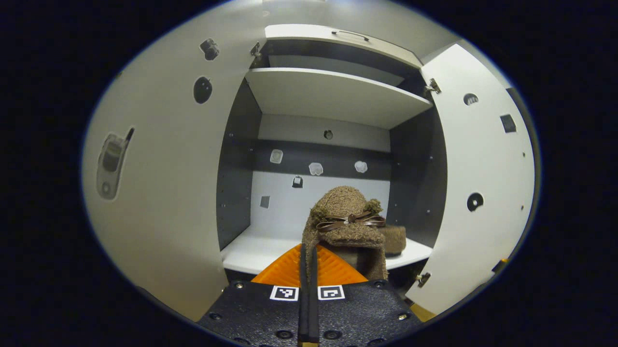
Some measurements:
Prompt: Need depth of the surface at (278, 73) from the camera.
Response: That's 26 cm.

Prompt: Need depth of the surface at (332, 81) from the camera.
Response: That's 29 cm.

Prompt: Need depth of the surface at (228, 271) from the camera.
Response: That's 21 cm.

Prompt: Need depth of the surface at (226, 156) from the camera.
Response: That's 27 cm.

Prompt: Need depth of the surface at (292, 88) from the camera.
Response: That's 33 cm.

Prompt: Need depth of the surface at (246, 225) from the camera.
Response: That's 45 cm.

